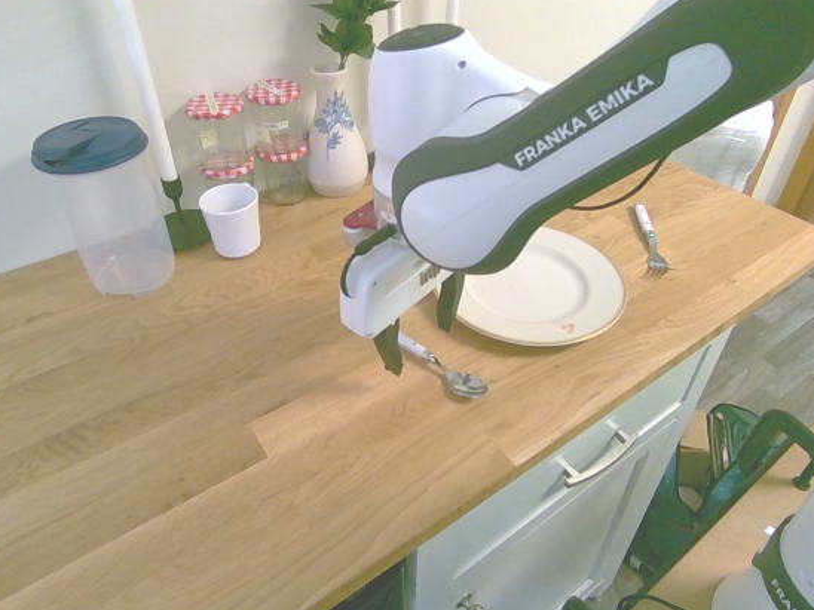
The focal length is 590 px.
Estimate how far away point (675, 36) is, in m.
0.274
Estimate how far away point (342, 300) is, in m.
0.530
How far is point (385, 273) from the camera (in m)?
0.515
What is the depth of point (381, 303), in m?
0.530
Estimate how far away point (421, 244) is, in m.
0.390
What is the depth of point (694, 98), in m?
0.282
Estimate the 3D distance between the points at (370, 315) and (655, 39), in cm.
32.4
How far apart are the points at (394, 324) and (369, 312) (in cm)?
6.2
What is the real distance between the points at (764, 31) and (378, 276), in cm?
32.6
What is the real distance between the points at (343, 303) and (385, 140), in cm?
15.4
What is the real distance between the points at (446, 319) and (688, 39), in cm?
44.2
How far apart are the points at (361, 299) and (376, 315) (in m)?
0.030
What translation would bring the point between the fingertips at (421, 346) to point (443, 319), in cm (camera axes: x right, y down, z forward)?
2.7, -2.8, 1.6
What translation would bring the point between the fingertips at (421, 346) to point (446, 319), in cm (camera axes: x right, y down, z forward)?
3.0, -2.9, 1.2
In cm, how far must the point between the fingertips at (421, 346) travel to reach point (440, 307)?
4.9
